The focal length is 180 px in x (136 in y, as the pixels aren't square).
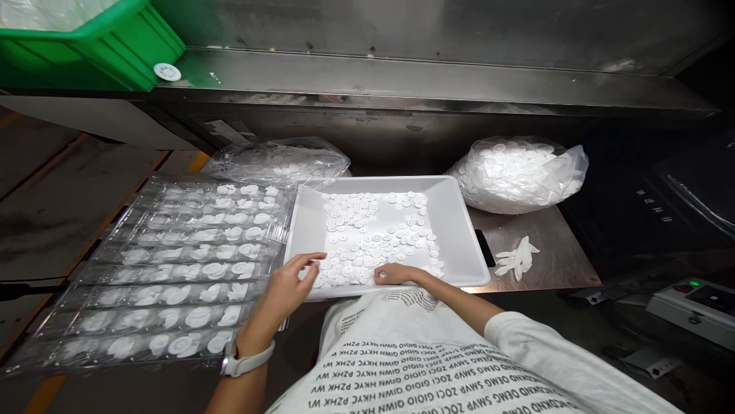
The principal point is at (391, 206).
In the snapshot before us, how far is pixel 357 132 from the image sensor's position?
54.7 centimetres

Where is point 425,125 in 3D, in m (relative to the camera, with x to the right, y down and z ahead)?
(0.095, -0.302, 0.517)

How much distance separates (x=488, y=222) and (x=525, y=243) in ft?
0.43

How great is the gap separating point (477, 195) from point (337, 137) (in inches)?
19.06

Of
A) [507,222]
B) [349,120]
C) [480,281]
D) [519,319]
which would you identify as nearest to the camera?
[519,319]

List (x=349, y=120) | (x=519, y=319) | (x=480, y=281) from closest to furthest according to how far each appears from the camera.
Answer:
1. (x=519, y=319)
2. (x=480, y=281)
3. (x=349, y=120)

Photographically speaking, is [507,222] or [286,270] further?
[507,222]

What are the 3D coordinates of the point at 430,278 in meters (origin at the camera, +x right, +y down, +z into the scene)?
(0.079, 0.196, 0.375)

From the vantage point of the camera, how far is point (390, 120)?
0.49 meters

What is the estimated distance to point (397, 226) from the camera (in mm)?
576

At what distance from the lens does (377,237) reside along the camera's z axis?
552mm

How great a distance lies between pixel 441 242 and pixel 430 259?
0.07 m

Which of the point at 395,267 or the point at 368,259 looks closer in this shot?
the point at 395,267

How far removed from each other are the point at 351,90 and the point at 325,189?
0.39 meters

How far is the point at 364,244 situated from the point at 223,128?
1.839 ft

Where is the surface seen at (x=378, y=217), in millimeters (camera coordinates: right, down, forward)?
(-39, 46, 582)

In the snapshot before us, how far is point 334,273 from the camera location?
0.48m

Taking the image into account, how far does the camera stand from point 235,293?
35.4 centimetres

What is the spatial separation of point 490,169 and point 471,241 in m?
0.24

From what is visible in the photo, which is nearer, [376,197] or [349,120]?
[349,120]

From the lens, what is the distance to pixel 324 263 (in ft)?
1.64

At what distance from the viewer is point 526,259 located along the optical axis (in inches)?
21.80

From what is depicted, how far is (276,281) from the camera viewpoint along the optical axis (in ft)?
0.86
